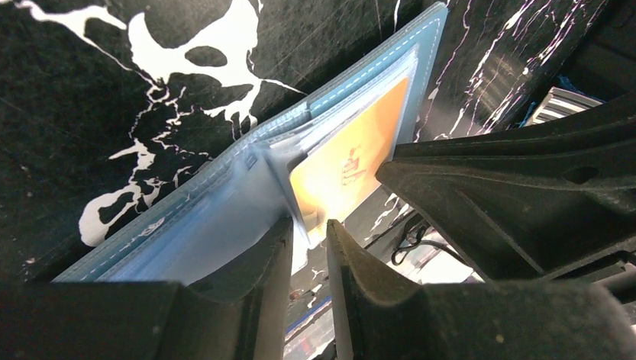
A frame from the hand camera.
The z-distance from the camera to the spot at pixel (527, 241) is 137mm.
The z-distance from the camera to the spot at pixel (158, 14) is 59mm.
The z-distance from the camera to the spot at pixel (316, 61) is 95mm.
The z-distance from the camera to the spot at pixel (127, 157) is 75mm.
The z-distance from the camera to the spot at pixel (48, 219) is 72mm.
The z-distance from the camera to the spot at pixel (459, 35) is 141mm.
